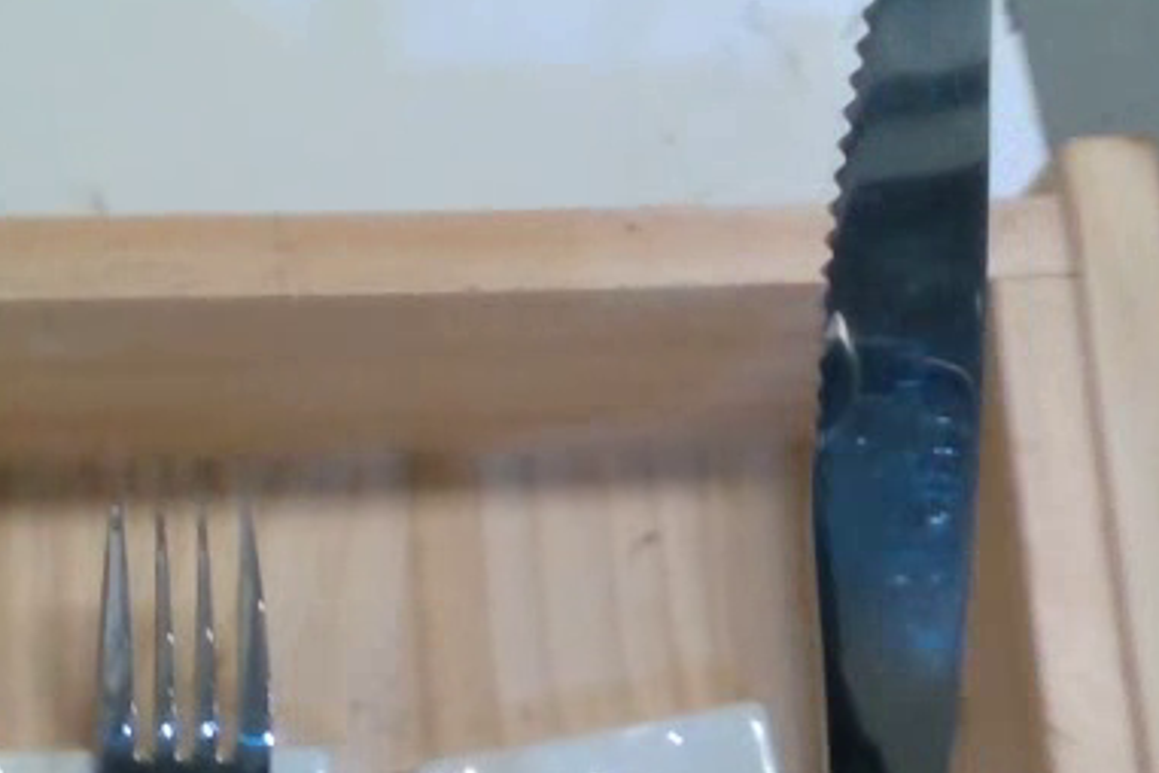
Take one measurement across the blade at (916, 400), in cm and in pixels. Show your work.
Real span ~ 1.5 cm
Edges: (820, 396), (981, 404)
Apparent span = sqrt((981 - 820)**2 + (404 - 396)**2) = 161 px
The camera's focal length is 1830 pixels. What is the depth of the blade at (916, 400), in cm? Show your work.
Depth = focal length * real span / apparent span = 1830 * 1.5 / 161 = 17.0 cm
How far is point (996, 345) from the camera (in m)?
0.324
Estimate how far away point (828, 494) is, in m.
0.172
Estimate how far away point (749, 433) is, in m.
0.402
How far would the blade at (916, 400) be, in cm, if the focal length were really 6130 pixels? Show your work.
Depth = focal length * real span / apparent span = 6130 * 1.5 / 161 = 57.1 cm
